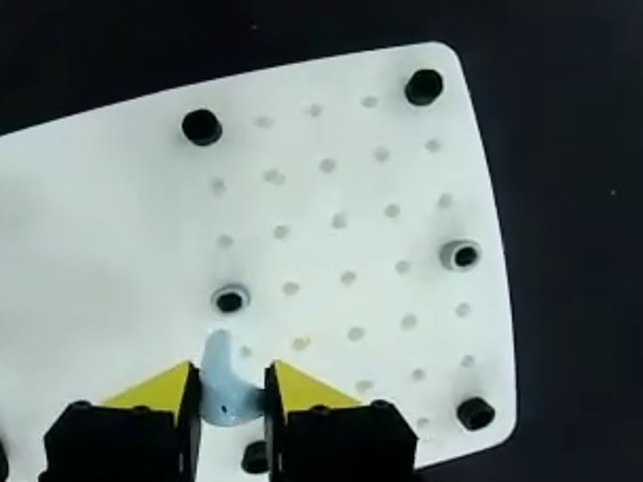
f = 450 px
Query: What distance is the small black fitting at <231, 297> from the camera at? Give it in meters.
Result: 0.146
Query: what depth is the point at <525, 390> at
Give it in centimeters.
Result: 16.2
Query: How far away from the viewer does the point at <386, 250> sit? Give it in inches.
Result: 6.1
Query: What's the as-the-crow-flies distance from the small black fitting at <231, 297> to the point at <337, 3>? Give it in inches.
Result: 4.7
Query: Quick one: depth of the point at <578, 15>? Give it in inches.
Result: 6.5
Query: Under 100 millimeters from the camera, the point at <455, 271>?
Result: No.
